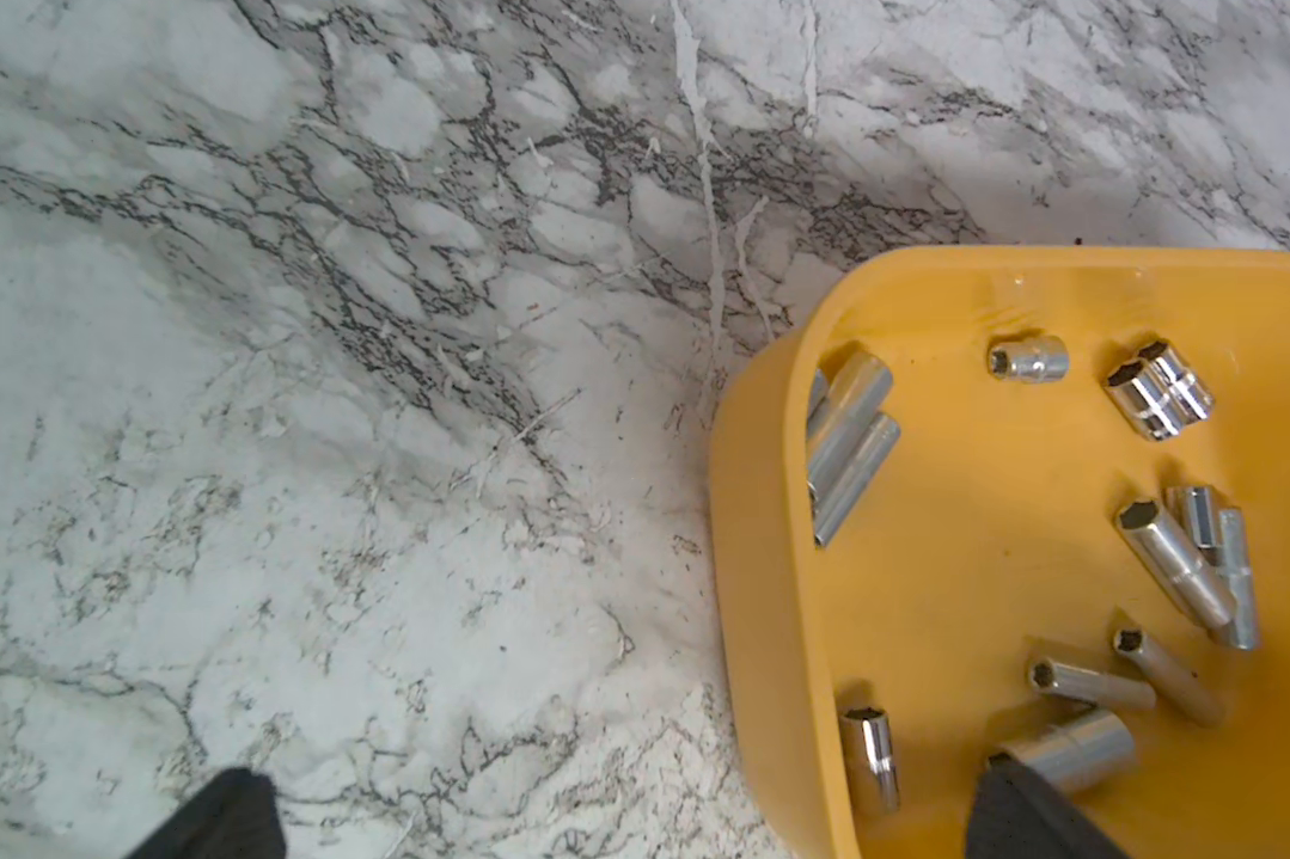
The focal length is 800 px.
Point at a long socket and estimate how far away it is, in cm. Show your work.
Position in the image: (1172, 676)
Opposite edges: (1120, 628), (1218, 724)
Size in pixels = √((1218 − 1120)² + (724 − 628)²) = 137 px
True size ≈ 4.8 cm
Distance = focal length × true size ÷ size in pixels = 800 × 4.8 ÷ 137 = 28.0 cm
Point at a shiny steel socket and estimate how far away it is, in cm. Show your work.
Position in the image: (1148, 527)
Opposite edges: (1130, 503), (1224, 625)
Size in pixels = √((1224 − 1130)² + (625 − 503)²) = 154 px
True size ≈ 5.3 cm
Distance = focal length × true size ÷ size in pixels = 800 × 5.3 ÷ 154 = 27.5 cm
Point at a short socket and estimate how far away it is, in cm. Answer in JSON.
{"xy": [1035, 357], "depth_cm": 27.0}
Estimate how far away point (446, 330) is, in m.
0.21
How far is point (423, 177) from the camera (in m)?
0.22
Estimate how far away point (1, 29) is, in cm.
18.7
